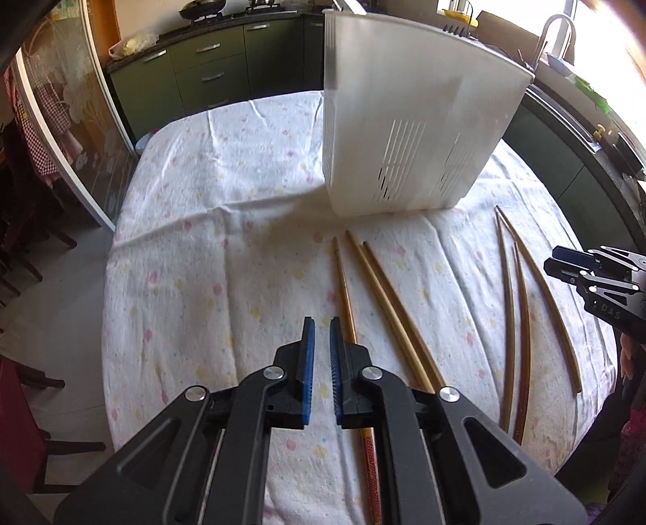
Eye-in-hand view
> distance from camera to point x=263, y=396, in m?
approx. 0.068 m
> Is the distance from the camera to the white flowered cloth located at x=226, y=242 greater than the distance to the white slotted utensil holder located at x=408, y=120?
yes
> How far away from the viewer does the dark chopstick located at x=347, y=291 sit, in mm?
approx. 174 mm
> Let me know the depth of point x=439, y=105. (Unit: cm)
approx. 11.5 cm
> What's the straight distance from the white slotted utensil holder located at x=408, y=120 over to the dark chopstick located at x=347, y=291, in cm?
approx. 12.1 cm
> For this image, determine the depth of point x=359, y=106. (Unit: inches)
approx. 4.5 in
